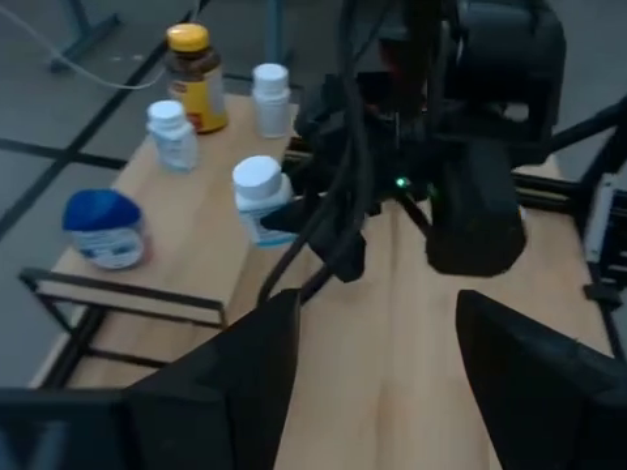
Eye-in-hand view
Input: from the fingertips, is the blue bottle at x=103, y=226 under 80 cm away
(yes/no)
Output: Yes
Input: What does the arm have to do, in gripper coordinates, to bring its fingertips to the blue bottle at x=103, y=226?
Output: Left 24.2 cm, down 7.0 cm, forward 28.3 cm
